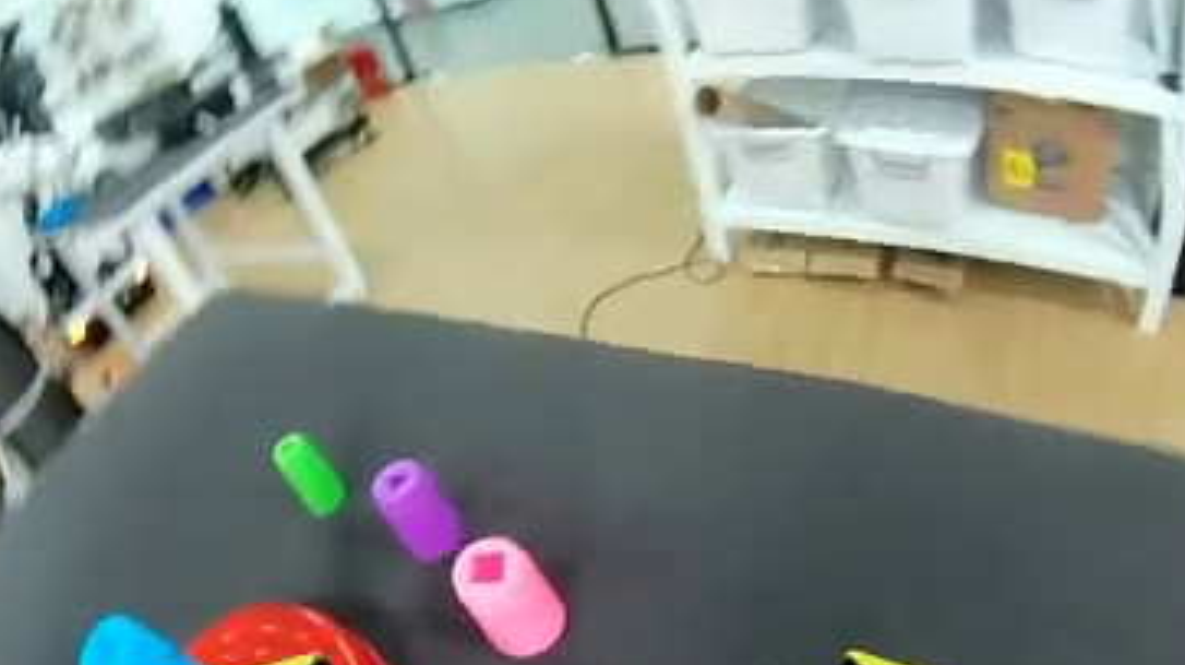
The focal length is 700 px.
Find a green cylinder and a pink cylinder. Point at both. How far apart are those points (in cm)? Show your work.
Green cylinder: at (309, 476), depth ≈ 40.8 cm
Pink cylinder: at (499, 584), depth ≈ 29.4 cm
Gap in the image plane ≈ 14.6 cm
Depth gap = 40.8 − 29.4 = 11.4 cm
Total distance = √(gap in the image plane² + depth gap²) = √(14.6² + 11.4²) = 18.5 cm
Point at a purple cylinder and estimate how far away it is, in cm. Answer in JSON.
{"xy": [410, 502], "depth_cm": 35.0}
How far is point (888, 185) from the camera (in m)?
1.32
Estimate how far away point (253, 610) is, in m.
0.36
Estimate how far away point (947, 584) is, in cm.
28.9
